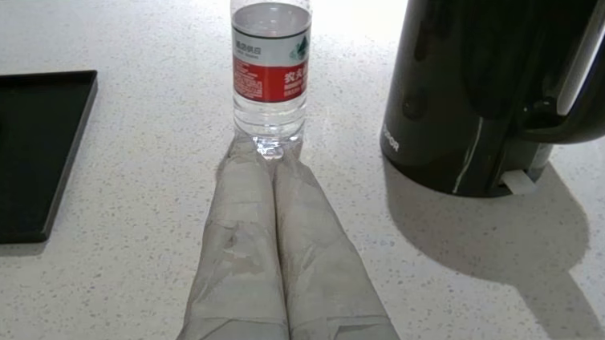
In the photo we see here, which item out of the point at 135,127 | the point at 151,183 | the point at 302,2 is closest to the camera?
the point at 302,2

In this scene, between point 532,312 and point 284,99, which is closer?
point 532,312

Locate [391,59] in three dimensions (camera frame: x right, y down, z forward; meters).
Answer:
(0.094, -0.120, 0.597)

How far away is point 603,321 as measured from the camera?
357 millimetres

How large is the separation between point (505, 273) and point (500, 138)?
0.312ft

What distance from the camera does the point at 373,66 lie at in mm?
584

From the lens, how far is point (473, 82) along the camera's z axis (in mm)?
371

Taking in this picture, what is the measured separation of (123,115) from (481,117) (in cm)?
32.1

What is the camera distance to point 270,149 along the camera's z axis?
1.488 ft

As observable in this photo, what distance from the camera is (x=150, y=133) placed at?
1.557 feet

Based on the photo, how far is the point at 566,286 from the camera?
375 millimetres

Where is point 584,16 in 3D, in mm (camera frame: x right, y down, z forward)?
(166, -91, 341)

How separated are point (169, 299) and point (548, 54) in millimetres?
290

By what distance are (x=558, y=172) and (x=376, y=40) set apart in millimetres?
259

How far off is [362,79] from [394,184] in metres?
0.163

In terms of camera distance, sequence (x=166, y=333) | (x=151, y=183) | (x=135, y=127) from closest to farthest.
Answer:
1. (x=166, y=333)
2. (x=151, y=183)
3. (x=135, y=127)

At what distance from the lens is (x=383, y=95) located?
0.539 meters

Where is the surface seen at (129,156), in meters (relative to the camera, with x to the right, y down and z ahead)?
(-0.157, -0.012, 0.448)

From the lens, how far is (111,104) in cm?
50.8

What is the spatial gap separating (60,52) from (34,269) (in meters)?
0.328

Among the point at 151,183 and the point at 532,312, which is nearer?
the point at 532,312

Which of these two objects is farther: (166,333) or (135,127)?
(135,127)

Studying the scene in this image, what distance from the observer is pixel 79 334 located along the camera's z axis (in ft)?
1.033
